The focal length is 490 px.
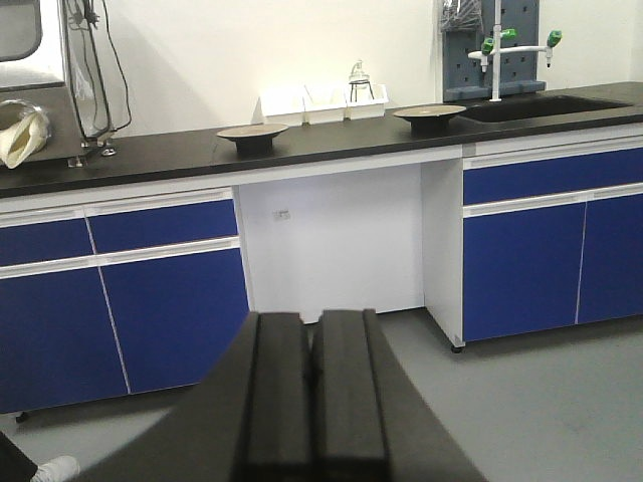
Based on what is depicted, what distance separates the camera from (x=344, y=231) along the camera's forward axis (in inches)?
71.96

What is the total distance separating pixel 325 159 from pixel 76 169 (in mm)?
706

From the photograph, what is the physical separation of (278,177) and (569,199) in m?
0.882

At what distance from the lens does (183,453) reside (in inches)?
2.64

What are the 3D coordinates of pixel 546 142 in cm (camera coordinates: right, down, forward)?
(67.8, -22.3, 143.0)

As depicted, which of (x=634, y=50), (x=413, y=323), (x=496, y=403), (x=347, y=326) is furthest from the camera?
(x=634, y=50)

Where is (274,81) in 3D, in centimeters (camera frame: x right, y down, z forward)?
(-14.1, -55.5, 199.5)

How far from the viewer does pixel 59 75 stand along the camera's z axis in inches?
54.00

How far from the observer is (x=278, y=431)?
7.8cm

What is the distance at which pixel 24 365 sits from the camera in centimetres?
143.5

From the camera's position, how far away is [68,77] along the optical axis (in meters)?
1.393

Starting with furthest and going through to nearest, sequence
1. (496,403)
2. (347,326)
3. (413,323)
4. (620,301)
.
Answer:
(413,323), (620,301), (496,403), (347,326)

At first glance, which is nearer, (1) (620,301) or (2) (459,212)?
(2) (459,212)

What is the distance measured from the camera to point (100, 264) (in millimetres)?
1376

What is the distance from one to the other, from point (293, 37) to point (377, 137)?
2.355ft

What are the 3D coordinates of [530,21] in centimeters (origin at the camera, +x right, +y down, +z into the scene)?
(89.0, -79.8, 200.7)

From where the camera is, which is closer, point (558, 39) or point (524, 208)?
point (524, 208)

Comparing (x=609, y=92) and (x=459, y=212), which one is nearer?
(x=459, y=212)

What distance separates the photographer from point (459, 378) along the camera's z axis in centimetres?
157.6

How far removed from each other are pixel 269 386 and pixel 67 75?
152.2cm

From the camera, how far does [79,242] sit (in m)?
1.350

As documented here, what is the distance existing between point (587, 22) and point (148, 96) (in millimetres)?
1828

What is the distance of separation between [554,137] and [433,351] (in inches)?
31.56
